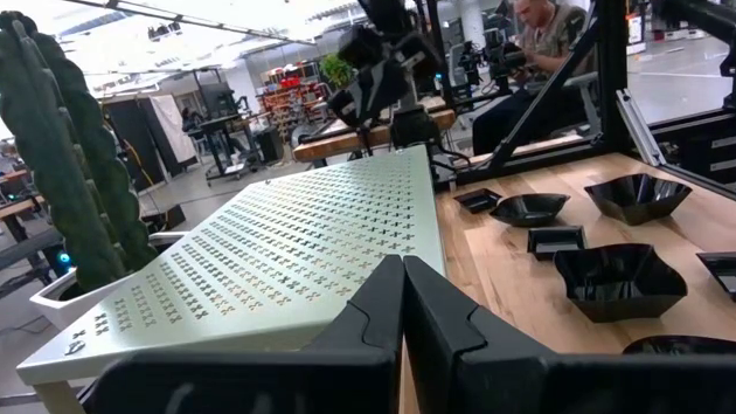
The scene depth at the surface at (247, 92) is 5109 millimeters.
The scene depth at the surface at (601, 350) is 348 millimeters.
The scene depth at the surface at (278, 137) is 5199 millimeters.
